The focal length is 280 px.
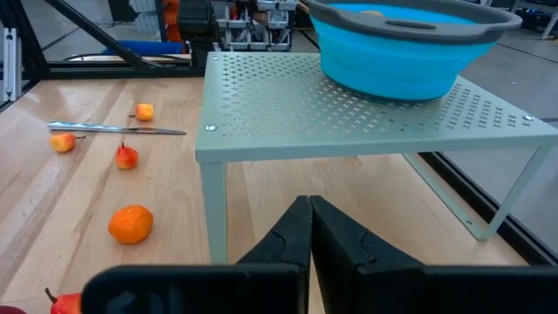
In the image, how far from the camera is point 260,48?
2.298 metres

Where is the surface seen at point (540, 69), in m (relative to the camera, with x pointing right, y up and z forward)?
(3.726, 1.281, 3.995)

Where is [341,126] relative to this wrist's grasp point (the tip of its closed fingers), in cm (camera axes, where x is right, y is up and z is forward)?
(4.0, 4.5, 12.3)

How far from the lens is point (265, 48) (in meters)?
2.311

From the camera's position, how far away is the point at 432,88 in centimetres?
25.7

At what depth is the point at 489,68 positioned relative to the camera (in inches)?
154.63

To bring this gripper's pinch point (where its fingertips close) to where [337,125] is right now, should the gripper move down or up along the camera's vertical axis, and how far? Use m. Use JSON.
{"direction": "up", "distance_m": 0.046}

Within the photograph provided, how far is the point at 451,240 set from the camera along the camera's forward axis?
33.4 centimetres

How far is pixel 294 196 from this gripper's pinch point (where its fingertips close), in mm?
274

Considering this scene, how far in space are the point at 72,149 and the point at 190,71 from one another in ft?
1.128

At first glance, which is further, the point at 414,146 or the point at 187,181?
the point at 187,181

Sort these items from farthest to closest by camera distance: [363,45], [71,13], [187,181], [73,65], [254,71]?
[73,65]
[71,13]
[187,181]
[254,71]
[363,45]

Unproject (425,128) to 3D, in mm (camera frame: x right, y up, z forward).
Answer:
(125, 26, 240)

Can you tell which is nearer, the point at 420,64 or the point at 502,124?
the point at 420,64

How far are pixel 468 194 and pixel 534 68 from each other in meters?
5.151

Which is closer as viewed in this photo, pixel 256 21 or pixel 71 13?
pixel 71 13

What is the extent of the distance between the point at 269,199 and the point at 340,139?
0.181 m

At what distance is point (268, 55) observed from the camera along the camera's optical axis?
37.9 cm

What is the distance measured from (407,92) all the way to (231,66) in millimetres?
196

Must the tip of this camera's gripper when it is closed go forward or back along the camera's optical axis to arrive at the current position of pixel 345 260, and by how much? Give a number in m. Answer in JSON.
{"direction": "back", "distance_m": 0.047}

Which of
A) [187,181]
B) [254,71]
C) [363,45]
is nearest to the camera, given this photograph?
[363,45]

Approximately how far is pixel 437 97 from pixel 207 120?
0.220 metres

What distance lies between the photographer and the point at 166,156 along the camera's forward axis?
17.15 inches

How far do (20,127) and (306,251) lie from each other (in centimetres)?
61.4

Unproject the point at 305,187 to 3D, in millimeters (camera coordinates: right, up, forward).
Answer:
(36, -41, 397)

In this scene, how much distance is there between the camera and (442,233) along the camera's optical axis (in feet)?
1.123

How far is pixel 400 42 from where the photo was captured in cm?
20.1
